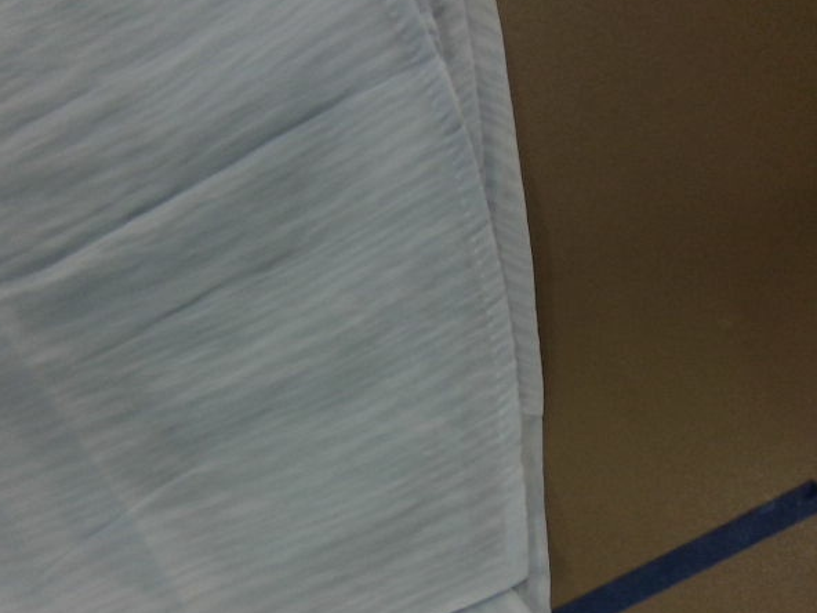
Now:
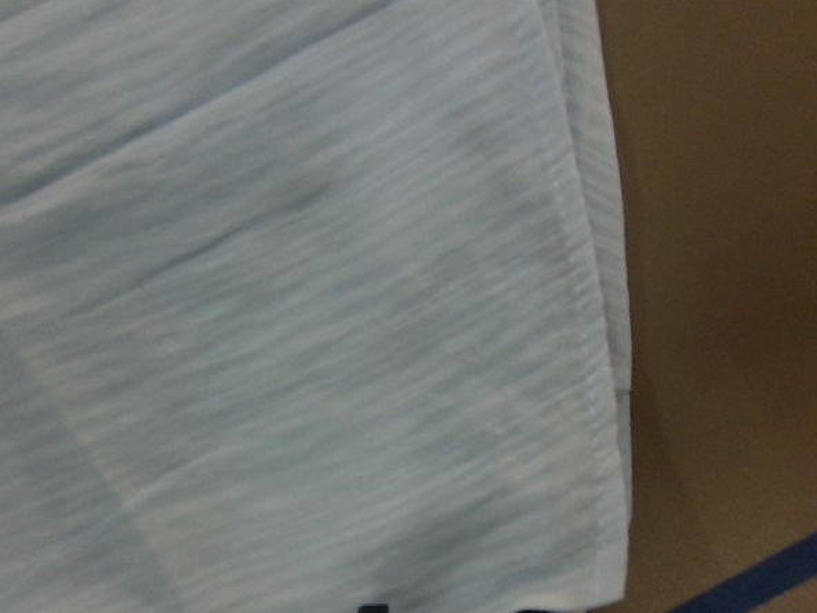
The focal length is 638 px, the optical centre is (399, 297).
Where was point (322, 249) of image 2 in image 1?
[283, 305]
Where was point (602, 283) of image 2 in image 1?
[514, 332]
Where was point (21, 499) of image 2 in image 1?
[48, 506]
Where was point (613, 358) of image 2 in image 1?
[524, 392]
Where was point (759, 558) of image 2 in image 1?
[646, 557]
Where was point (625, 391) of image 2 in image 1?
[538, 417]
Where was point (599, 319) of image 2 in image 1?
[511, 362]
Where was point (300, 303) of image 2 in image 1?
[266, 349]
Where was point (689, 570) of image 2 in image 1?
[587, 567]
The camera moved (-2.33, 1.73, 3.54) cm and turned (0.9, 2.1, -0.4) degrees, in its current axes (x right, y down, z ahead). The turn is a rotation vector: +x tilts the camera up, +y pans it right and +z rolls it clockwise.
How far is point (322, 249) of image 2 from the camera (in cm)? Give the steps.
Match in image 1: (283, 305)
Lens distortion: small
Without the rotation = (283, 305) rotated by (-0.9, -2.1, 0.4) degrees = (259, 314)
Disparity in y = 314 − 249 = 65 px
Pixels from centre = 314 − 297 = 17 px
Depth = (focal length × move down − pixels from centre × move ahead) / disparity = (638 × 1.73 − 17 × 3.54) / 65 = (1103.74 − 60.18) / 65 = 1043.56 / 65 = 16.1 cm
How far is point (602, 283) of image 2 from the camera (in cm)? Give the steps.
Match in image 1: (514, 332)
Lens distortion: small
Without the rotation = (514, 332) rotated by (-0.9, -2.1, 0.4) degrees = (490, 343)
Disparity in x = 490 − 602 = -112 px
Pixels from centre = 490 − 399 = 91 px
Depth = (focal length × move right − pixels from centre × move ahead) / disparity = (638 × (-2.33) − 91 × 3.54) / (-112) = (-1486.54 − 322.14) / (-112) = -1808.68 / (-112) = 16.1 cm
